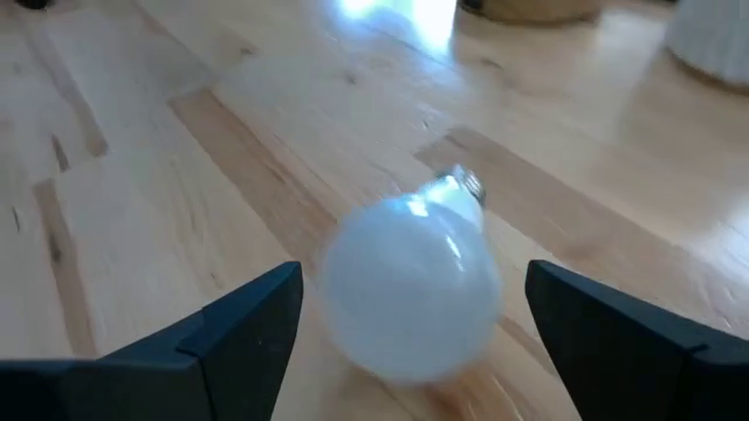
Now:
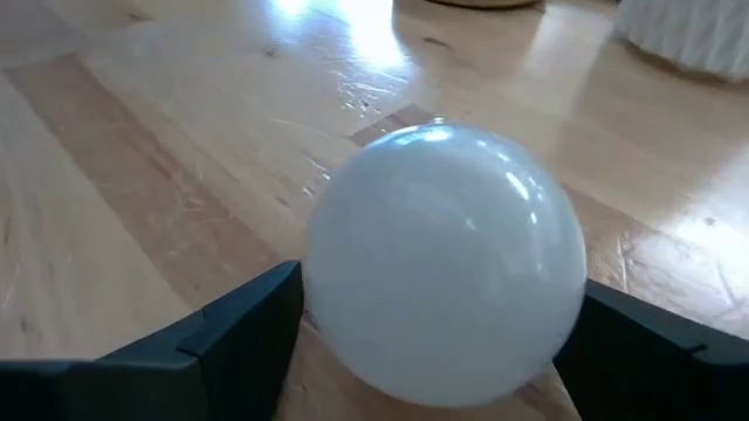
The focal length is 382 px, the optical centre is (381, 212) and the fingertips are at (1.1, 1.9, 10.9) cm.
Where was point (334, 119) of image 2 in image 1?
[401, 138]
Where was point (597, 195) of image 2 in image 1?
[625, 213]
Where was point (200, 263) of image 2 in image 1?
[309, 243]
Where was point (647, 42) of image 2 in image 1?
[693, 58]
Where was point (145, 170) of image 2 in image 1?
[268, 178]
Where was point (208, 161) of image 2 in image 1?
[310, 173]
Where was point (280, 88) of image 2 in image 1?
[359, 111]
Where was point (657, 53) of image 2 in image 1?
[702, 68]
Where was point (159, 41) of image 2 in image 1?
[266, 72]
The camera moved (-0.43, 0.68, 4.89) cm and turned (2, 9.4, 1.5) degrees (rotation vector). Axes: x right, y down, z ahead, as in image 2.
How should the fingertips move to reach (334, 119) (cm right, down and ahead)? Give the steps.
In image 1: (401, 138)
Lens distortion: small
With the camera's turn undone = (401, 138) rotated by (-2, -9.4, -1.5) degrees = (336, 152)
Parallax in y = 152 − 119 = 33 px
Pixels from centre = 152 − 212 = -60 px
Depth = (focal length × move down − pixels from centre × move ahead) / parallax = (382 × 0.68 − (-60) × 4.89) / 33 = (259.76 − (-293.4)) / 33 = 553.16 / 33 = 16.8 cm
Right of the camera = (x − centre x) × depth / focal length = (334 − 381) × 16.8 / 382 = -2.1 cm
Down from the camera = (y − centre y) × depth / focal length = (119 − 212) × 16.8 / 382 = -4.1 cm
Offset = (right, down, depth) − fingertips = (-2.1, -4.1, 16.8) − (1.1, 1.9, 10.9) = (-3.2, -6.0, 5.9) cm
Would the fingertips close on that exact spot? no
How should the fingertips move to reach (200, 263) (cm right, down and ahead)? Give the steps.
In image 1: (309, 243)
Lens distortion: small
With the camera's turn undone = (309, 243) rotated by (-2, -9.4, -1.5) degrees = (242, 261)
Parallax in x = 242 − 200 = 42 px
Pixels from centre = 242 − 381 = -139 px
Depth = (focal length × move right − pixels from centre × move ahead) / parallax = (382 × (-0.43) − (-139) × 4.89) / 42 = (-164.26 − (-679.71)) / 42 = 515.45 / 42 = 12.3 cm
Right of the camera = (x − centre x) × depth / focal length = (200 − 381) × 12.3 / 382 = -5.8 cm
Down from the camera = (y − centre y) × depth / focal length = (263 − 212) × 12.3 / 382 = 1.6 cm
Offset = (right, down, depth) − fingertips = (-5.8, 1.6, 12.3) − (1.1, 1.9, 10.9) = (-6.9, -0.3, 1.4) cm
Would the fingertips close on that exact spot? no
